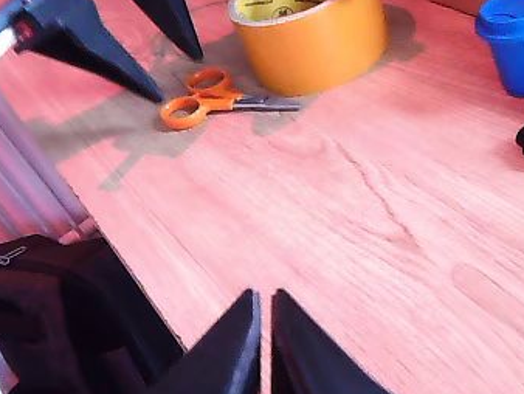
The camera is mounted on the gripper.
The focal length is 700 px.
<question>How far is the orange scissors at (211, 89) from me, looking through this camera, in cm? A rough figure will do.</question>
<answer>44 cm</answer>
